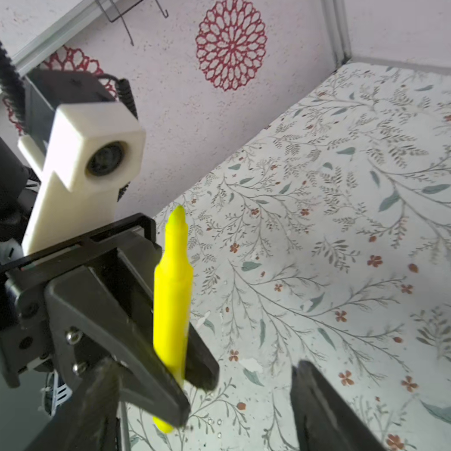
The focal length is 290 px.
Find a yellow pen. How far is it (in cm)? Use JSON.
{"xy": [175, 272], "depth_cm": 10.5}
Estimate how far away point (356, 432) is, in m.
0.065
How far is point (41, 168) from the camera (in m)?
0.128
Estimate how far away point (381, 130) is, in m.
0.492
